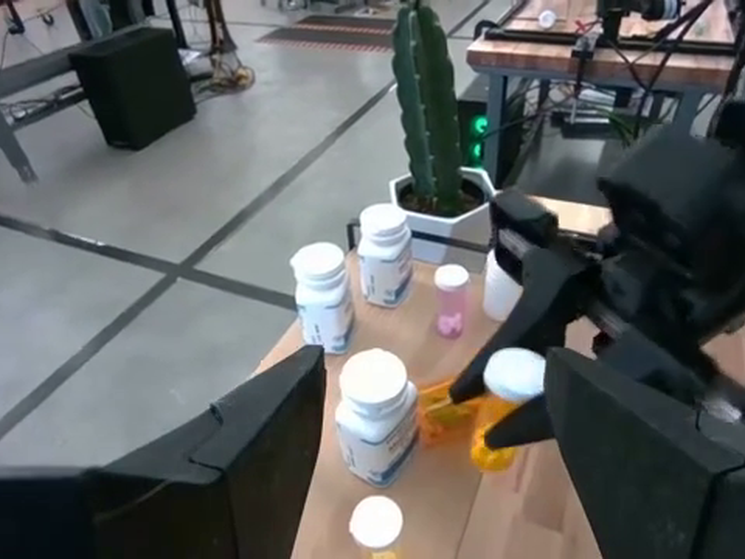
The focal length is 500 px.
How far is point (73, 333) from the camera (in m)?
1.863
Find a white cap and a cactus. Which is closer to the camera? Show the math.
White cap: at (374, 522), depth: about 25.5 cm
Cactus: at (422, 64), depth: about 53.1 cm
Comparison: 25.5 < 53.1
Closer: white cap
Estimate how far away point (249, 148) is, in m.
3.070
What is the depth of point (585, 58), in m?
1.523
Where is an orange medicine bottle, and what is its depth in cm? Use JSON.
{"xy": [516, 365], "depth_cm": 21.6}
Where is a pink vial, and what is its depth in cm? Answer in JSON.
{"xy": [450, 274], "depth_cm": 40.7}
